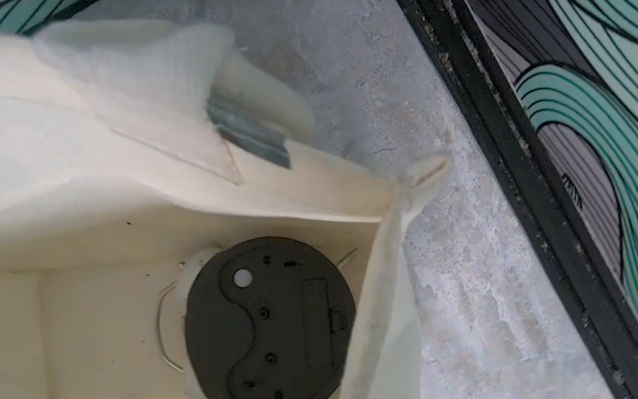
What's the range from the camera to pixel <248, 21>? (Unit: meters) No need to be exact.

0.37 m

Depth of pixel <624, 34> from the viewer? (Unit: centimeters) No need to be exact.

23 cm

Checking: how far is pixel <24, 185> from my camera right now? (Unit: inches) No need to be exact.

6 in

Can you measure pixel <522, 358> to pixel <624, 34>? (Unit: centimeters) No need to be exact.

23 cm

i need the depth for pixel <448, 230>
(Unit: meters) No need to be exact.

0.34 m

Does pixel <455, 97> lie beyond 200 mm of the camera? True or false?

true

